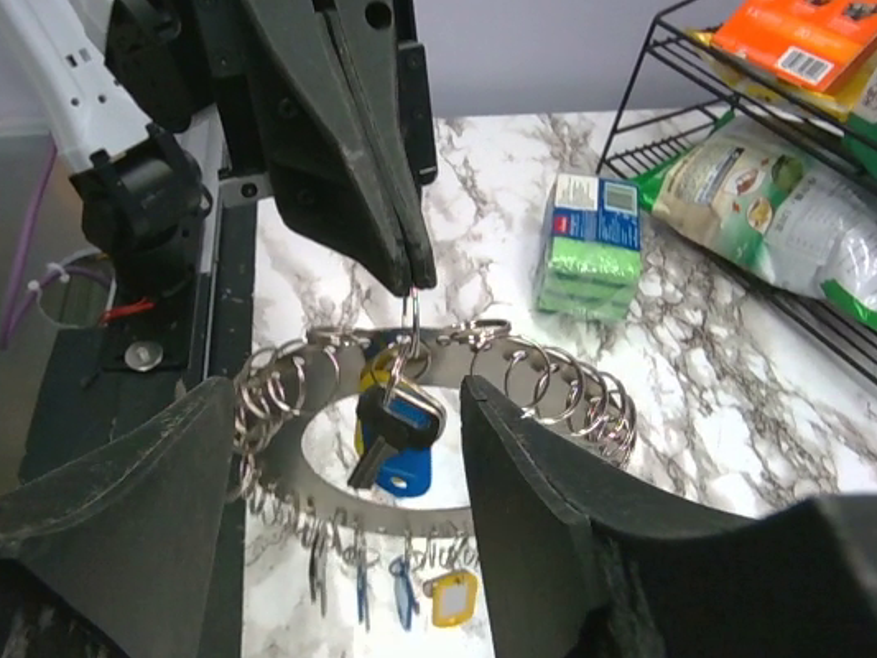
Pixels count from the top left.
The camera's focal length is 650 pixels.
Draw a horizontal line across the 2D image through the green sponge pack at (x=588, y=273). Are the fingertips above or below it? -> below
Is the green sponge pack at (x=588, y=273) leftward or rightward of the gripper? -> right
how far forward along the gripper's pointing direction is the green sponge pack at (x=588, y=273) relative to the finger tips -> 0.272 m
